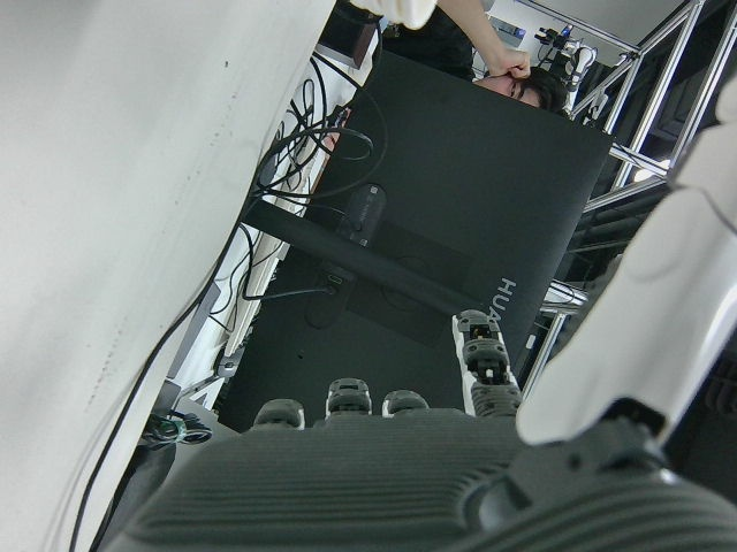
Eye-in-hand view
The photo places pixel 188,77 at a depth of 0.30 m.
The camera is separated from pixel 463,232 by 0.65 m.
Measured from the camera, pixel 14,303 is 0.24 m away.
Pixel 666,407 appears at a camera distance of 0.07 m.
